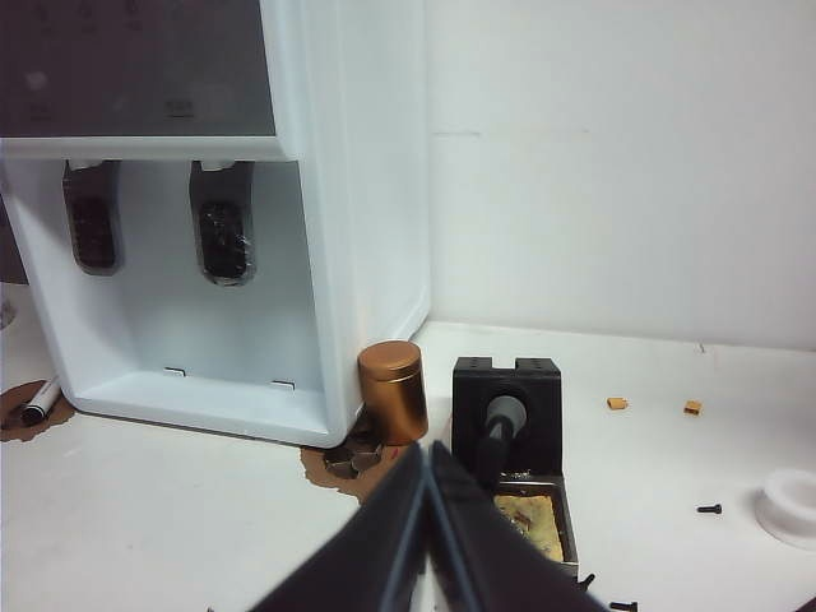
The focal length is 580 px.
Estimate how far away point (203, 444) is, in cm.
43.7
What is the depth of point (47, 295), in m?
0.441
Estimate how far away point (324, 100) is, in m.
0.341
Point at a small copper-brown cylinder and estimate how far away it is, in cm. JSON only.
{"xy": [389, 364], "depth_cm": 41.0}
